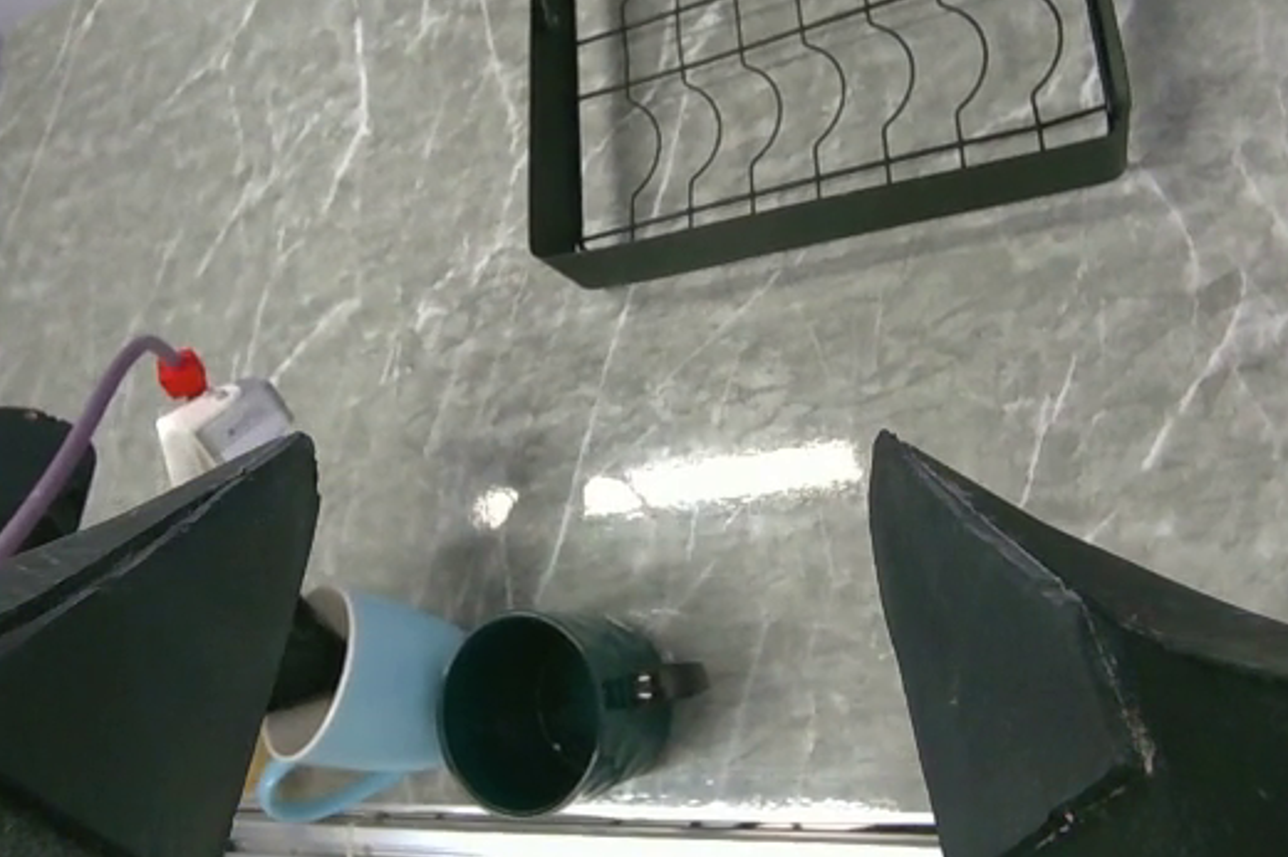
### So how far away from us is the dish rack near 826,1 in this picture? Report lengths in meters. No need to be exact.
0.55 meters

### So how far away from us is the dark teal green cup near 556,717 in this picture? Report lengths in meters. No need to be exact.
0.49 meters

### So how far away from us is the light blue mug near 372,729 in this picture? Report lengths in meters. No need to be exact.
0.45 meters

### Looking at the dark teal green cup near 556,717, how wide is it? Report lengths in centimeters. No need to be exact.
11 centimeters

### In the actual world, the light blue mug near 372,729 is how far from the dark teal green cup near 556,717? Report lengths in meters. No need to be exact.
0.09 meters

